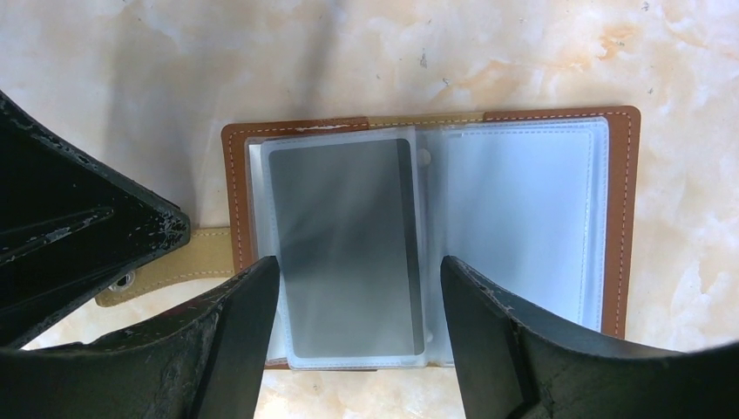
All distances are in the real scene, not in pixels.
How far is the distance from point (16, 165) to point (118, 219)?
32 mm

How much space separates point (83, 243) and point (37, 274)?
0.013 meters

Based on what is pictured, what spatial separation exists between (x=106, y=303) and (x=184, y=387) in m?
0.124

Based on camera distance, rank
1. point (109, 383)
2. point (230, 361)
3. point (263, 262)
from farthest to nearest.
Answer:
point (263, 262) → point (230, 361) → point (109, 383)

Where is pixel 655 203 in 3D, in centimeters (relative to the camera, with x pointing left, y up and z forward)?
(-11.4, 0.3, 14.9)

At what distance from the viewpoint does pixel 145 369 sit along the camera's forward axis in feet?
0.190

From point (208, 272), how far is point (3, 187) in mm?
78

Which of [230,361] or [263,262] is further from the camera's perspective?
[263,262]

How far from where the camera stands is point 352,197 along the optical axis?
0.146 m

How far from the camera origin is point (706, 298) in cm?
15.5

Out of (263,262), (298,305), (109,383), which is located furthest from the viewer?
(298,305)

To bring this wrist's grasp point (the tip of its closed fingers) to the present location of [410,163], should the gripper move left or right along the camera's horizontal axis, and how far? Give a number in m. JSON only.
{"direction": "right", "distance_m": 0.019}

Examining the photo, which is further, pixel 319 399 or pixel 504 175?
pixel 319 399

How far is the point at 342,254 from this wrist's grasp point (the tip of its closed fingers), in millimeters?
8

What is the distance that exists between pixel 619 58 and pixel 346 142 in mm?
108

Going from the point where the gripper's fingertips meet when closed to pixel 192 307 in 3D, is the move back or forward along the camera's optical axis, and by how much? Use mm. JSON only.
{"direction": "back", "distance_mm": 57}

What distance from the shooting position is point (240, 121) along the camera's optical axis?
0.150m

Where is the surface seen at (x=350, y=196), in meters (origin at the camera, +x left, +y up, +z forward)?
(0.007, 0.006, 0.146)

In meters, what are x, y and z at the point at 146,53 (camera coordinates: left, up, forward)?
(0.088, 0.062, 0.147)

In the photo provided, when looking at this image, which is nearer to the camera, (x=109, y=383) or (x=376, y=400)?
(x=109, y=383)

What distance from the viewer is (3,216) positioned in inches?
3.71

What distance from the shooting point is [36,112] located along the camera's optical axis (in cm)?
15.2

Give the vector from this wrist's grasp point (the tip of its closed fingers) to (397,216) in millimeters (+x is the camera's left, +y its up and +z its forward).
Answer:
(-15, 19, -2)

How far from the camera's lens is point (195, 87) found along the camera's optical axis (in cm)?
14.8

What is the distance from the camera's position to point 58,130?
0.502 ft

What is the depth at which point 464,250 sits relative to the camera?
152 millimetres

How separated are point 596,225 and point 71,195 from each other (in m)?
0.181
